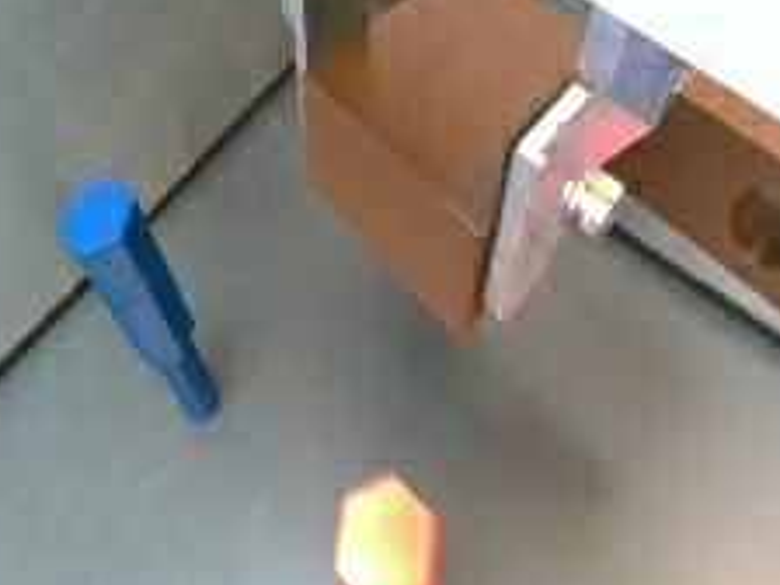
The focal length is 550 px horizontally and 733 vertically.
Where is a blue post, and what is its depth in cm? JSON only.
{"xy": [102, 224], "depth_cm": 15.8}
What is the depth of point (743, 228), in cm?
17.1
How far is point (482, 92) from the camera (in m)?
0.155
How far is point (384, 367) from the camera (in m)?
0.247
